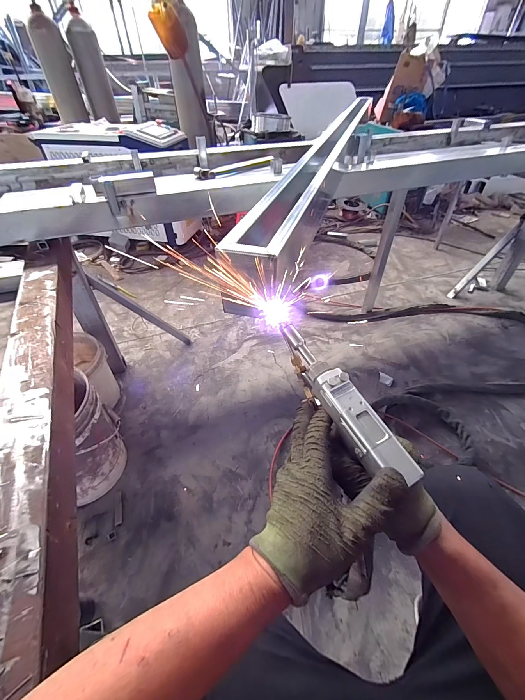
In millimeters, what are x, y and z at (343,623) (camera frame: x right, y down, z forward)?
(202, 682, 740)

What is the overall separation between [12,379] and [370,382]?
1.195m

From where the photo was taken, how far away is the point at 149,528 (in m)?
0.902

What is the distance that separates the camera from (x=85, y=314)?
3.582 ft

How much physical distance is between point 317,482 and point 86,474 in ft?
2.742

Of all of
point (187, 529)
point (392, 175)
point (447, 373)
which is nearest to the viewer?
point (187, 529)

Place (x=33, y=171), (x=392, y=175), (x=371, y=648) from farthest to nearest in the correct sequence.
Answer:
1. (x=392, y=175)
2. (x=33, y=171)
3. (x=371, y=648)

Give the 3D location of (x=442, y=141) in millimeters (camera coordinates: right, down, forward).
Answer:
(837, -968, 1376)

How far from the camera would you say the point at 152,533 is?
892mm

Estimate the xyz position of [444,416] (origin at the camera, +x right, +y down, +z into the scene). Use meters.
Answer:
(0.695, 0.252, 1.132)

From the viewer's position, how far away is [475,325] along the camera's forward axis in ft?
5.122

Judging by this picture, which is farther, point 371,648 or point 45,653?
point 371,648

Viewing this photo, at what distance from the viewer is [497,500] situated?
466 millimetres

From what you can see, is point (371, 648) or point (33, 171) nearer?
point (371, 648)

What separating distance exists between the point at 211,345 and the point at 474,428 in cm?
115.0

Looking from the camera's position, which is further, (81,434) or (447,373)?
(447,373)

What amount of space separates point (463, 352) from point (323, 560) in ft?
4.830

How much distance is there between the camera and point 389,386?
1270mm

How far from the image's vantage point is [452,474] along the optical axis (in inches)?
19.93

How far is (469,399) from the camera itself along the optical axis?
1.226 meters

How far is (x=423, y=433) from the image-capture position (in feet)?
3.636

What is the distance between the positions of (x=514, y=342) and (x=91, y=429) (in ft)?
6.038

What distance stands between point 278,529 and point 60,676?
18.1cm
